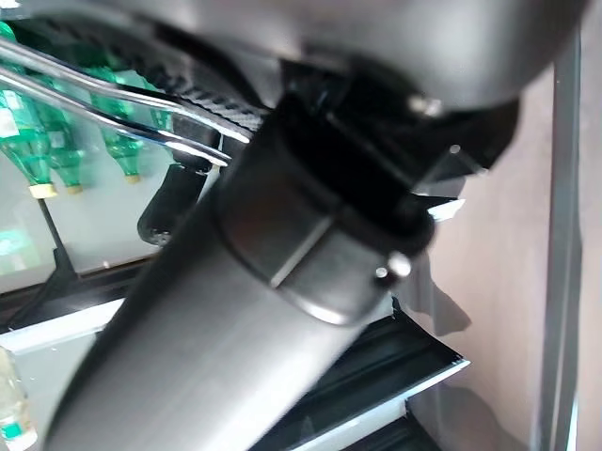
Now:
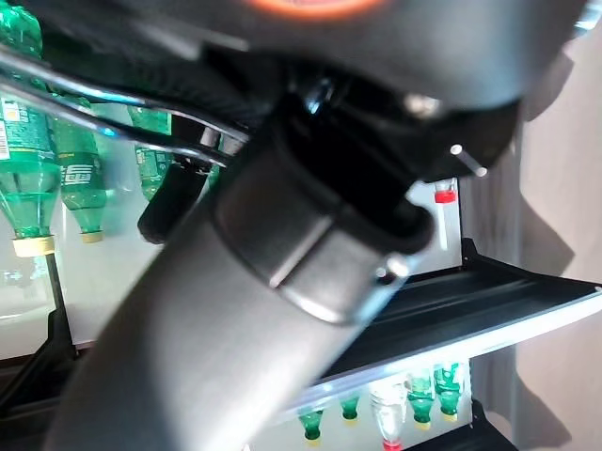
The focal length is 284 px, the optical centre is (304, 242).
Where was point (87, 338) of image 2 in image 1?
[85, 267]
